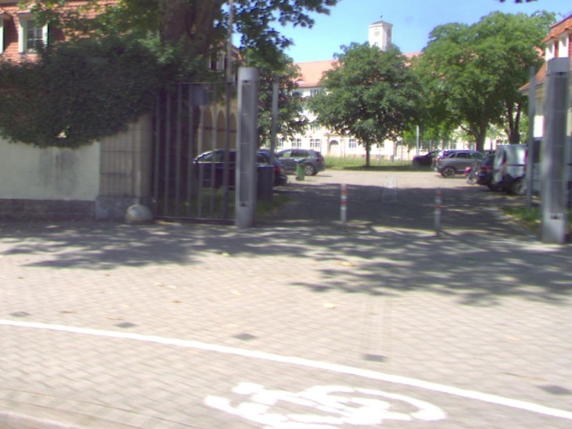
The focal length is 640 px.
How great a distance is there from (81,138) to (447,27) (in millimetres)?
52337

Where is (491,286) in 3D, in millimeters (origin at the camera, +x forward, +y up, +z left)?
(7961, -757, -2249)

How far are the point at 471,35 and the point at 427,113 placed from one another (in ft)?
32.3

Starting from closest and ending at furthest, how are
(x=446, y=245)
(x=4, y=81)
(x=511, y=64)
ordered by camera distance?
(x=446, y=245), (x=4, y=81), (x=511, y=64)

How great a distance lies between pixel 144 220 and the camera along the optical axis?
12532 mm

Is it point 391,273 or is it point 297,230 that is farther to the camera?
point 297,230

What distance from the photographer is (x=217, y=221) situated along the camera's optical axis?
42.8 feet

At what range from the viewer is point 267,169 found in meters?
18.2

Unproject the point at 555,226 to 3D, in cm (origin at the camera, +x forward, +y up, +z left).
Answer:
(1192, -15, -439)

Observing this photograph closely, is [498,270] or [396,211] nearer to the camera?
[498,270]

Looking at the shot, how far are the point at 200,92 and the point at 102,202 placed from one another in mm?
2963

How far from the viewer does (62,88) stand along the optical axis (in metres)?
12.4

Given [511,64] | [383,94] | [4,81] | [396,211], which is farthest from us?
[511,64]

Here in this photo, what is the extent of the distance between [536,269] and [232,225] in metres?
5.64

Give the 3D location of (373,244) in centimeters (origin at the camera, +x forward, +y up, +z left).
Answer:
(1124, -46, -138)

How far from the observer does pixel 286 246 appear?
1058 cm

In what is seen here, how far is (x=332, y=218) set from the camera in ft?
50.0

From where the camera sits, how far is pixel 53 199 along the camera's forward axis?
12.9m

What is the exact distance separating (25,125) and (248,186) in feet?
15.8

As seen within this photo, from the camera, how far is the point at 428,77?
5885 centimetres

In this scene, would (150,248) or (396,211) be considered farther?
(396,211)

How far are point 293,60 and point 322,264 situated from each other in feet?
170

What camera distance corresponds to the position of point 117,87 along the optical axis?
12.4m
